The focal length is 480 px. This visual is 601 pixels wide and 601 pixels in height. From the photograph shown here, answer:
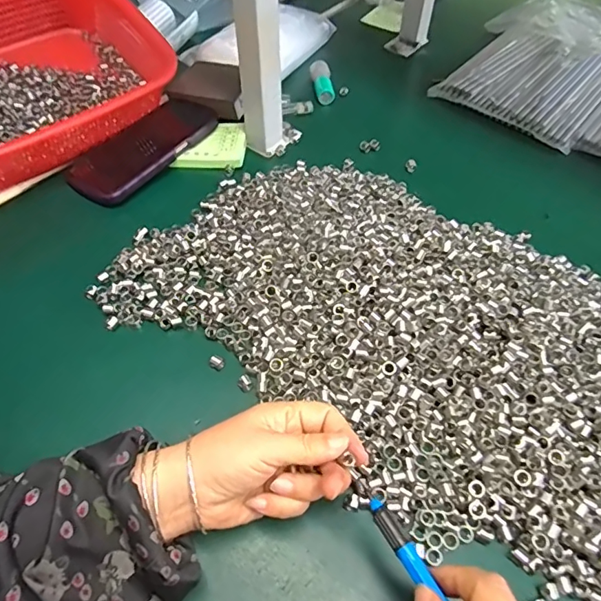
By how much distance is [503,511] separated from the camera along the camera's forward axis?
0.995ft

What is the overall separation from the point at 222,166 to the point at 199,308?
198 mm

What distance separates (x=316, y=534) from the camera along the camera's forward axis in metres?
0.302

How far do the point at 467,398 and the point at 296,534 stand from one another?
0.512 ft

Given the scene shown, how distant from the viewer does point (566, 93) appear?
0.616 m

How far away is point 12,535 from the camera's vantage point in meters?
0.246

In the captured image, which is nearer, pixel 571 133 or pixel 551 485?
pixel 551 485

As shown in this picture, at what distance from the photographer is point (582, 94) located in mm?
614

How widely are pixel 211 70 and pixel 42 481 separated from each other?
52.4 cm

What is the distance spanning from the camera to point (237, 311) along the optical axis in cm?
40.7

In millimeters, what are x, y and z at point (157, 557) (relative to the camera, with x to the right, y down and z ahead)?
(-74, 134, 245)

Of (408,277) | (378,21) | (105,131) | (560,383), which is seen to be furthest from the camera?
(378,21)

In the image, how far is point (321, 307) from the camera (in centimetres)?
39.6

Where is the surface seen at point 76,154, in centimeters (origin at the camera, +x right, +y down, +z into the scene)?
(-24.3, -15.7, 53.6)

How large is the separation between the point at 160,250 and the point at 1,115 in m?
0.250

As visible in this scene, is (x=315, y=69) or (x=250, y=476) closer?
(x=250, y=476)

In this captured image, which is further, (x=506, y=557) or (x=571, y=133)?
(x=571, y=133)

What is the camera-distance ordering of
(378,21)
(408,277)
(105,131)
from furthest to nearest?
(378,21) → (105,131) → (408,277)

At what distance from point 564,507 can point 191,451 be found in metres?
0.240

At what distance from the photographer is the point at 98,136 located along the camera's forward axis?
54.2cm

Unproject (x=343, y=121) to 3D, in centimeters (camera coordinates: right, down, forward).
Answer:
(5.2, -21.7, 60.6)

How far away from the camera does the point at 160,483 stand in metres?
0.264

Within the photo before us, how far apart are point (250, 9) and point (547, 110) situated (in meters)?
0.376
